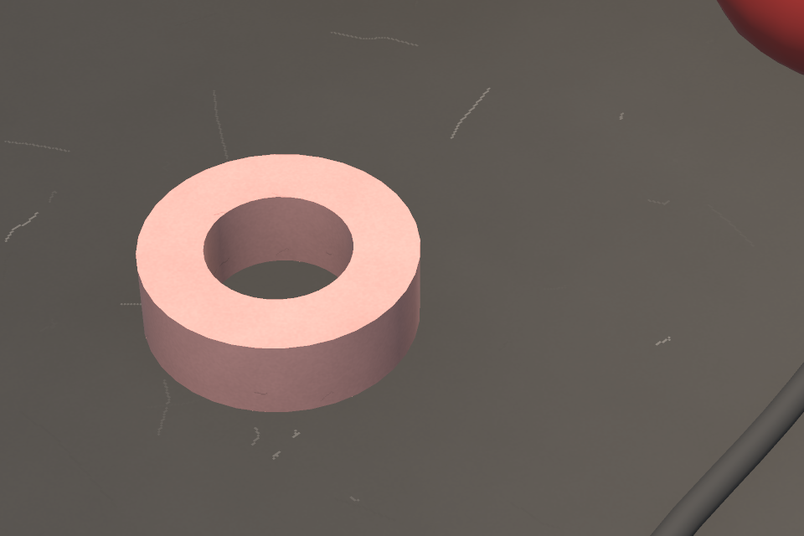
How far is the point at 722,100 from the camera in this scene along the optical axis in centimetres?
55.3

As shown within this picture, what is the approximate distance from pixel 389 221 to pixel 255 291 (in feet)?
0.116

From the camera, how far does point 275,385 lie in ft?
1.553

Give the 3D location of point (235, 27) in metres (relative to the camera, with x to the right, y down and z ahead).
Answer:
(-0.042, -0.060, 0.574)

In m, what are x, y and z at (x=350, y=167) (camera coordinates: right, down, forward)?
(-0.011, -0.022, 0.506)

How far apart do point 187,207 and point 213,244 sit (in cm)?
1.0

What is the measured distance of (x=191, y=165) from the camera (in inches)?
21.10

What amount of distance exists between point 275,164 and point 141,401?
0.063 metres

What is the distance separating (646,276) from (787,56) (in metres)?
0.068

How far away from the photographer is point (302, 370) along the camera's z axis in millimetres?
471

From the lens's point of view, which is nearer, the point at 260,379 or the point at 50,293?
the point at 260,379

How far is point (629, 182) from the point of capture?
0.531 m

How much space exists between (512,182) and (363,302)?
71 mm

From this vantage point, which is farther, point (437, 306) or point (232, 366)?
point (437, 306)

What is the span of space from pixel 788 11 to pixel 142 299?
161 mm

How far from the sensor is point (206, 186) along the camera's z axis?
502 millimetres

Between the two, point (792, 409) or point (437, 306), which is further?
point (437, 306)

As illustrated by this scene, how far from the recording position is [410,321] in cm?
48.8

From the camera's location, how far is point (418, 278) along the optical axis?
0.487 metres

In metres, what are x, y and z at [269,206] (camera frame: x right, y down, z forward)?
(-0.029, -0.013, 0.501)

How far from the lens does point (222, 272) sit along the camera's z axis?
0.505 meters
